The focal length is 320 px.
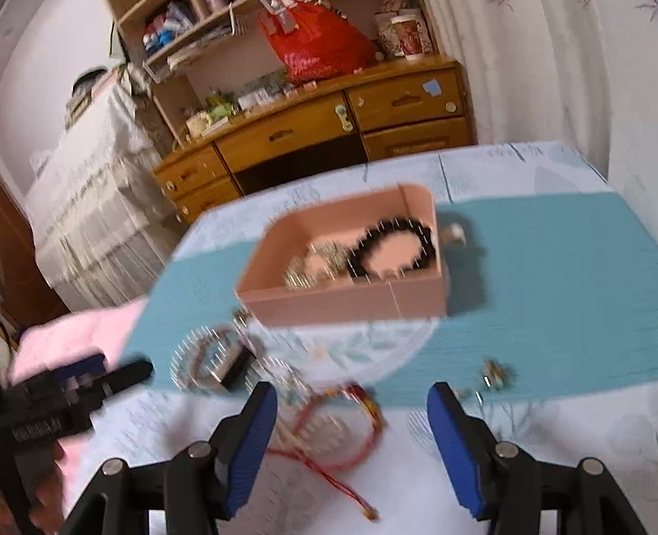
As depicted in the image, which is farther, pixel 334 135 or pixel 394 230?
pixel 334 135

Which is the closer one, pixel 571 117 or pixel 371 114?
pixel 571 117

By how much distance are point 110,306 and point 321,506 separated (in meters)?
2.000

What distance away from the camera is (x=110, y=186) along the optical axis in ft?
3.682

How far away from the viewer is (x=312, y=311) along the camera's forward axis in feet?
0.824

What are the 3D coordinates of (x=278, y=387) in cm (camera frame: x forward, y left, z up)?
(23.6, 4.1, -9.4)

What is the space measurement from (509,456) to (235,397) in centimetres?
23.0

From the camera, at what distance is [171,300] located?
1.327 ft

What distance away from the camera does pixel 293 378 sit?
0.237 metres

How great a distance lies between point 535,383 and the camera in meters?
0.160

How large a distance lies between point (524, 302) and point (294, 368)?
0.189 meters

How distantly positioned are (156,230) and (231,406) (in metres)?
1.258

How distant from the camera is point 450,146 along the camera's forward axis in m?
0.893

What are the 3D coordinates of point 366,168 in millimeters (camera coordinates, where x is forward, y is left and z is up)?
(462, -54, 150)

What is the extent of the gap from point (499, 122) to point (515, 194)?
359mm

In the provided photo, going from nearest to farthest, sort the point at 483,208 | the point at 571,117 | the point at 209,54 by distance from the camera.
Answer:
1. the point at 483,208
2. the point at 571,117
3. the point at 209,54

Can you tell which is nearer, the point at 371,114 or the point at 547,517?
the point at 547,517

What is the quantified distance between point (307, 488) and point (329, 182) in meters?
0.407

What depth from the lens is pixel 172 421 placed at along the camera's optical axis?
0.248m

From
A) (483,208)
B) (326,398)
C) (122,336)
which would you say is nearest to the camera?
(326,398)

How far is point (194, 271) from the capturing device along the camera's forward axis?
43.2 cm

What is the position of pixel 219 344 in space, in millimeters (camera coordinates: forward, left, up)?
(297, 111, -75)

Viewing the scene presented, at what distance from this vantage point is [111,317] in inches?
29.82
